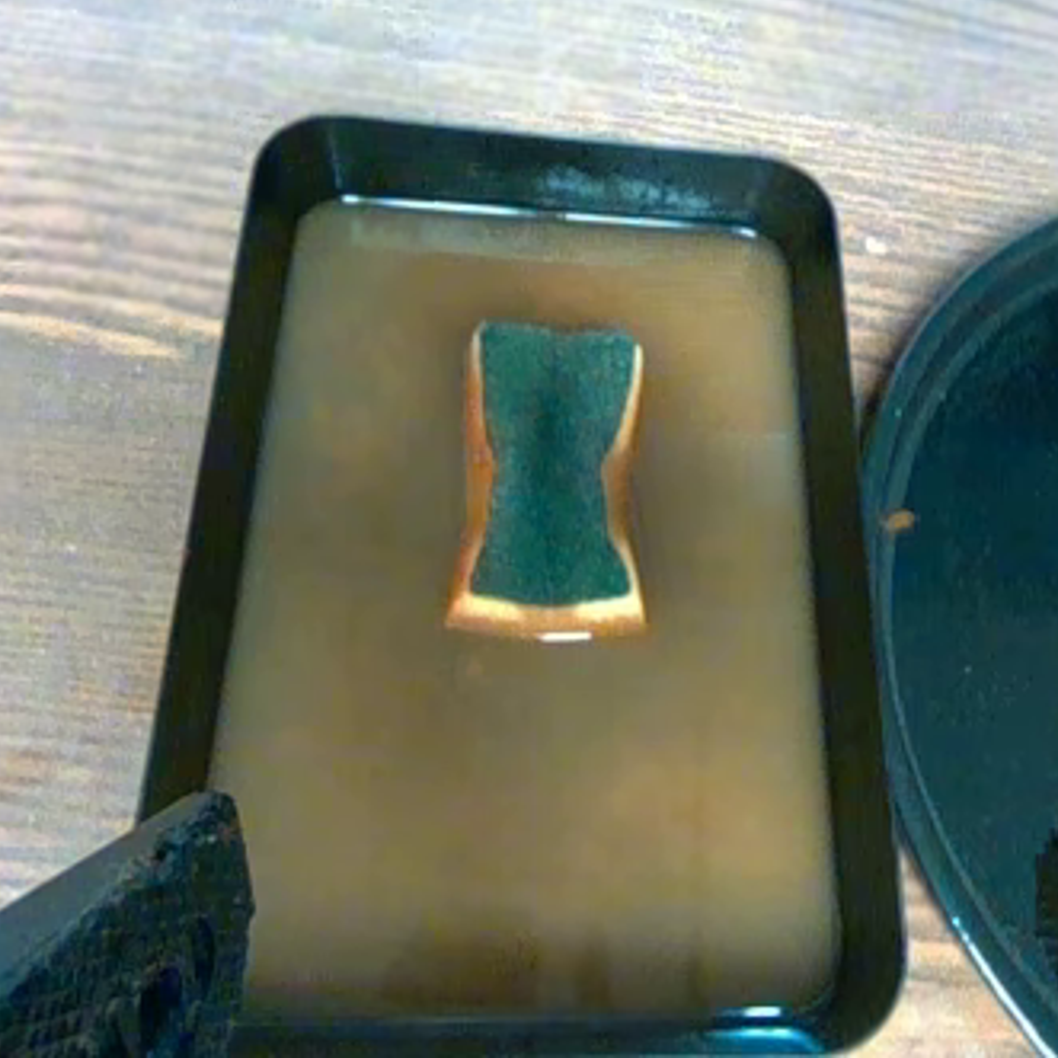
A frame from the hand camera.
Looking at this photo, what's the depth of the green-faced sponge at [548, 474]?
0.301 m

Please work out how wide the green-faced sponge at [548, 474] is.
0.047 m

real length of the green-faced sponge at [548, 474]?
0.094 m

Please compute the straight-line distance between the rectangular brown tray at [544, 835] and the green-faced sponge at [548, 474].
0.101 m

